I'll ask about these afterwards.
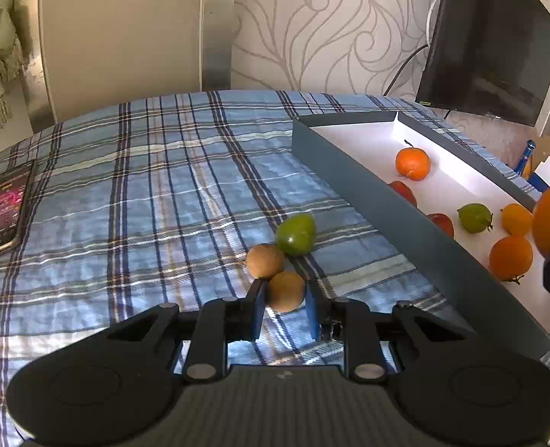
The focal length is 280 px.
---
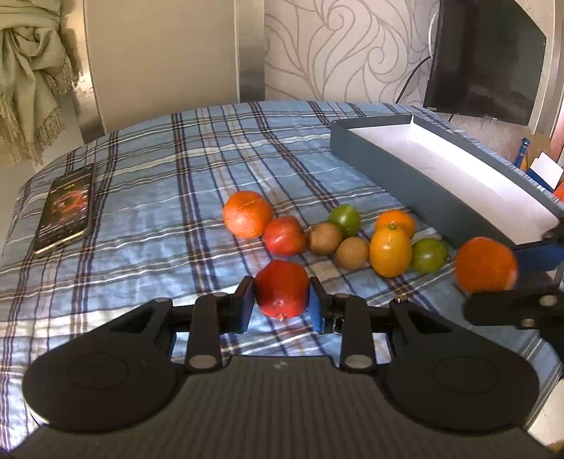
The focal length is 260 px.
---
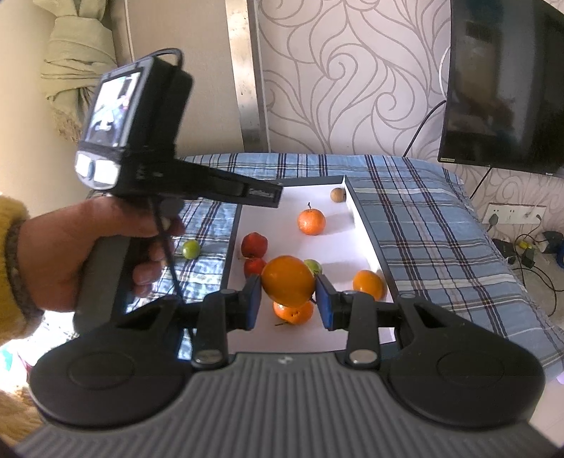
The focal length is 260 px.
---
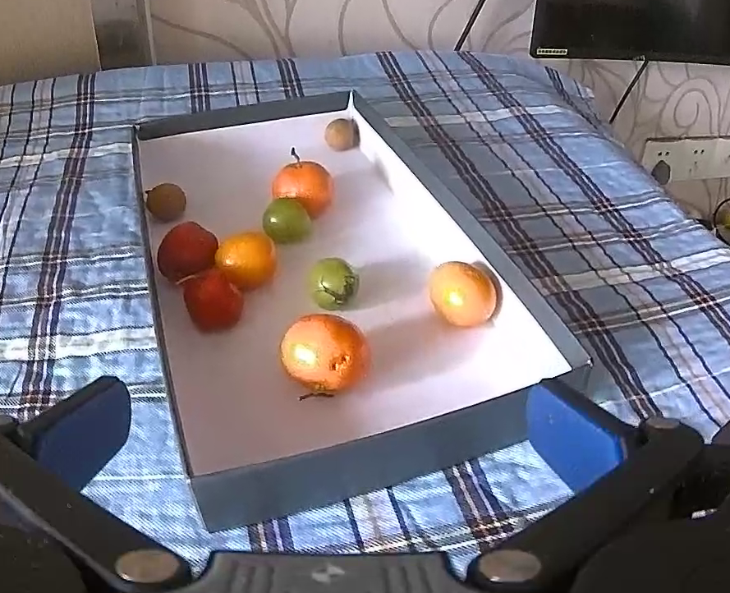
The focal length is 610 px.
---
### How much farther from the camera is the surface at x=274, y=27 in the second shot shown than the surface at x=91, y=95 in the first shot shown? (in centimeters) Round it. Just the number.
6

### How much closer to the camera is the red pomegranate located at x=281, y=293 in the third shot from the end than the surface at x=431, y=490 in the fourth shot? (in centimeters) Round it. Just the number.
11

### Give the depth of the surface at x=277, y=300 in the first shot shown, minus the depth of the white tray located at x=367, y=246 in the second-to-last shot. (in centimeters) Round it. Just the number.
-17

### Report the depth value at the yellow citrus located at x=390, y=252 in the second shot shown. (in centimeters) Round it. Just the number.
16

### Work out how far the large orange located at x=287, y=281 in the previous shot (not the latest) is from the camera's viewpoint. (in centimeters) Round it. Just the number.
13

